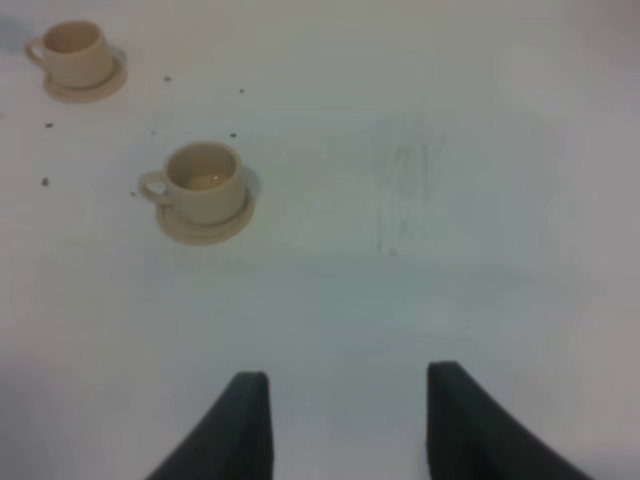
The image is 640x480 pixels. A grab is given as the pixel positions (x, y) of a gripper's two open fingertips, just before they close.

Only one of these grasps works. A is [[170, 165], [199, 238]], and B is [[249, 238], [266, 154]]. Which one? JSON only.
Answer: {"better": "A", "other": "slips"}

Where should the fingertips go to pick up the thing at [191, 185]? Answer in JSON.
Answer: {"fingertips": [[155, 193], [256, 175]]}

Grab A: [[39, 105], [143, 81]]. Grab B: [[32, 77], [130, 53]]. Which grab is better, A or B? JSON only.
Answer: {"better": "B", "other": "misses"}

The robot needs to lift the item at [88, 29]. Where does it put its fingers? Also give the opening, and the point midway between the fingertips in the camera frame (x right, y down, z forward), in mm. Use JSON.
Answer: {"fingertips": [[38, 75], [123, 53]], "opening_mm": 77, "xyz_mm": [-216, -164, 556]}

